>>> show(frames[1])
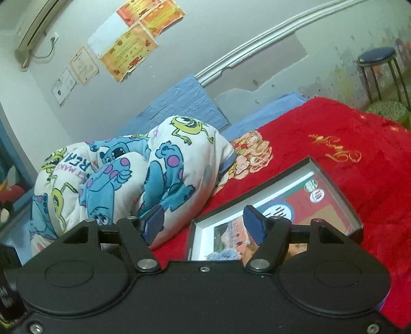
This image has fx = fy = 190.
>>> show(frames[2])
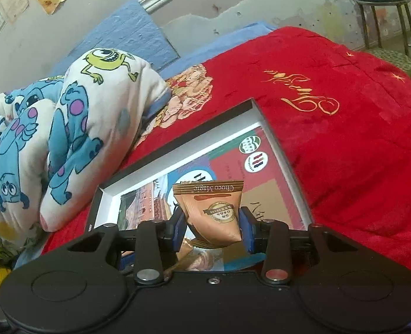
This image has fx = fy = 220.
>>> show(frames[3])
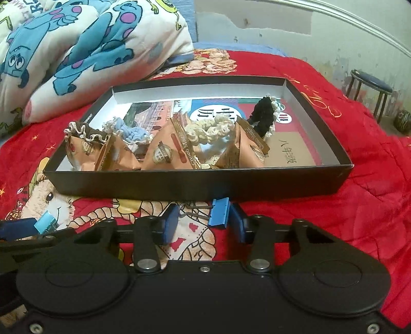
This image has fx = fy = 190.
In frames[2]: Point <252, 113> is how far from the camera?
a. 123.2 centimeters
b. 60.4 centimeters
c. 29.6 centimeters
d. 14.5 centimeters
c
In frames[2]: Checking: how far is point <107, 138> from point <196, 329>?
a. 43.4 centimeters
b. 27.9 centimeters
a
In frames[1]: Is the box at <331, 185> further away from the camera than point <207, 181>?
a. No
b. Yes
a
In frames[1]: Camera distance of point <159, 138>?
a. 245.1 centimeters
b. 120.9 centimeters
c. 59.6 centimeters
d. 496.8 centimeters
c
